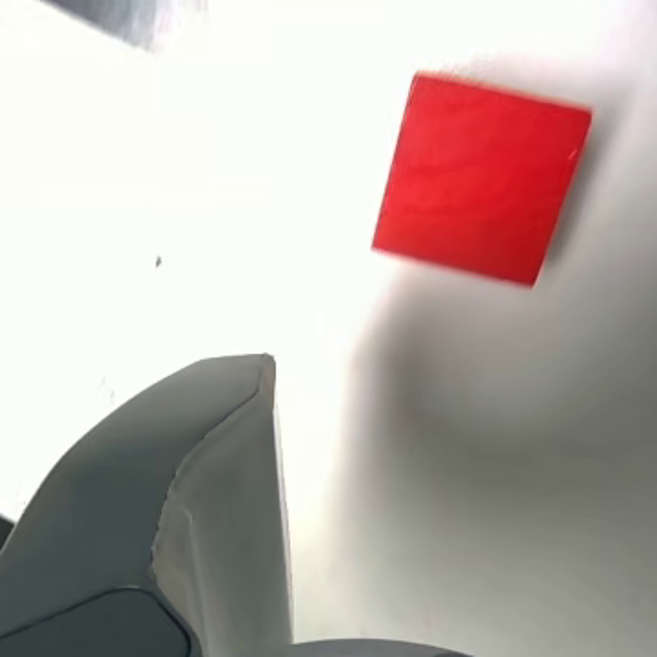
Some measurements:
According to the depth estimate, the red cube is 6in from the camera.
